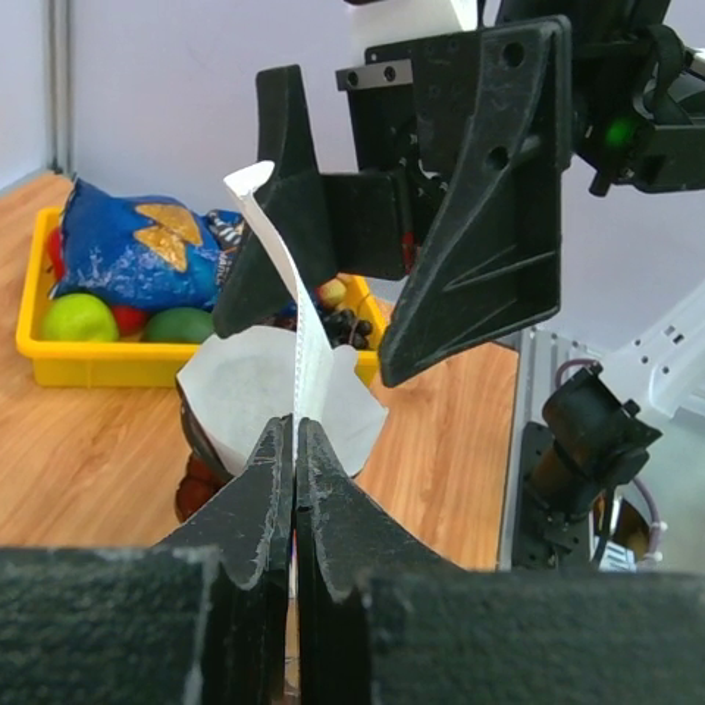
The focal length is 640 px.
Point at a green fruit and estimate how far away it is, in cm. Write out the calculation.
Location: (78, 319)
Edge pixels: (43, 317), (113, 317)
Size in the image = 113 - 43 = 70 px
Real size ≈ 6.3 cm
Distance = focal length · real size / size in the image = 640 · 6.3 / 70 = 57.6 cm
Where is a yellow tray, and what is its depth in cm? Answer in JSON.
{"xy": [129, 363], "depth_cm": 59.9}
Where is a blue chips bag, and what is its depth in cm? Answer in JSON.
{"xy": [147, 256], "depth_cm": 62.3}
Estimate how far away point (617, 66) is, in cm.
28.4
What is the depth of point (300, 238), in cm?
29.4
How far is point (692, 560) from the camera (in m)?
0.617
